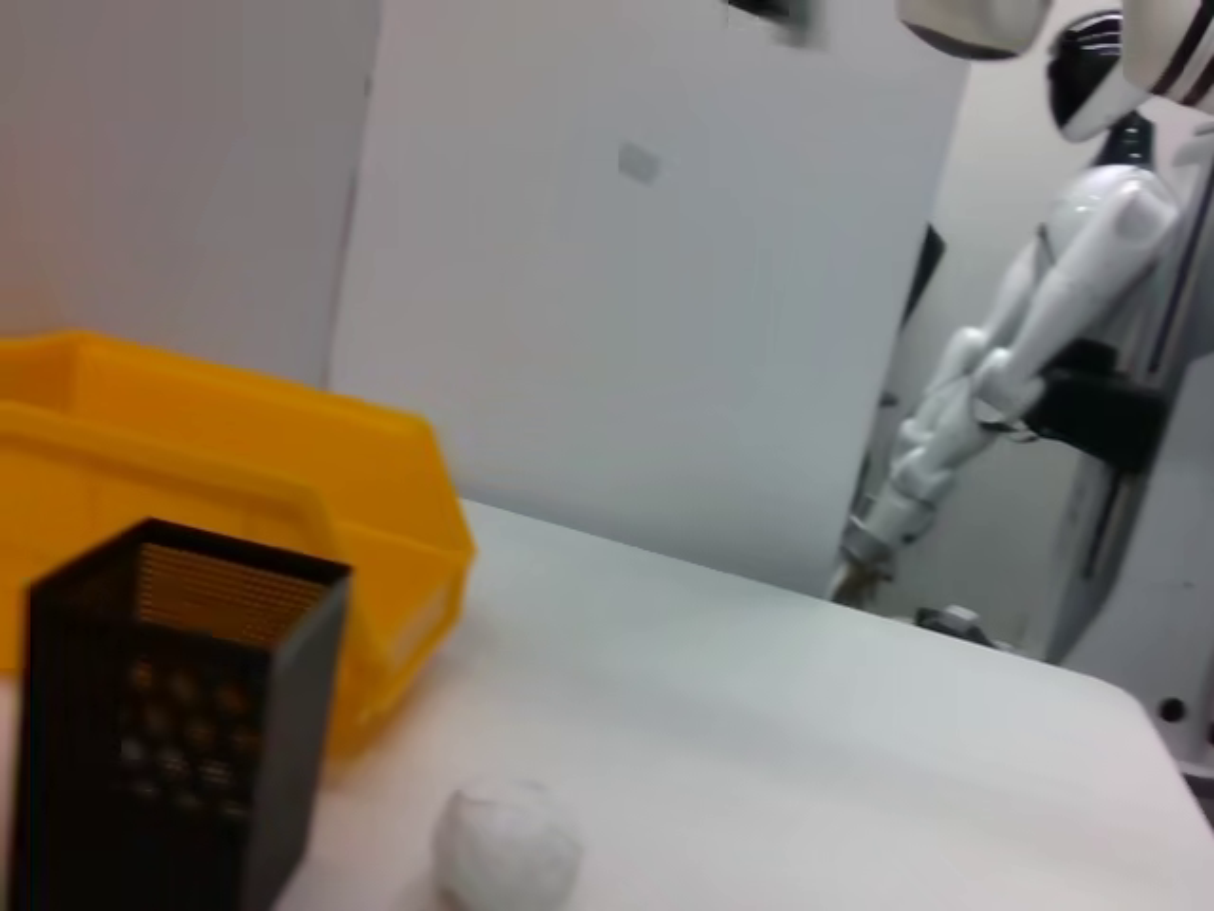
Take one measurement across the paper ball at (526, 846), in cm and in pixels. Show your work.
True size ~ 5.0 cm
Edges: (435, 846), (581, 846)
Size in the image = 581 - 435 = 146 px
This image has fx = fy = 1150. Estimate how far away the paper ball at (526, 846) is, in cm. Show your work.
Depth = focal length * true size / size in the image = 1150 * 5.0 / 146 = 39.4 cm
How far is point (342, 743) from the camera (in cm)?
48.6
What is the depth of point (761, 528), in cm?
86.0
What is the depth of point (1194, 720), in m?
2.04
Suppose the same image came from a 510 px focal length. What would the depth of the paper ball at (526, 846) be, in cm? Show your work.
Depth = focal length * true size / size in the image = 510 * 5.0 / 146 = 17.5 cm
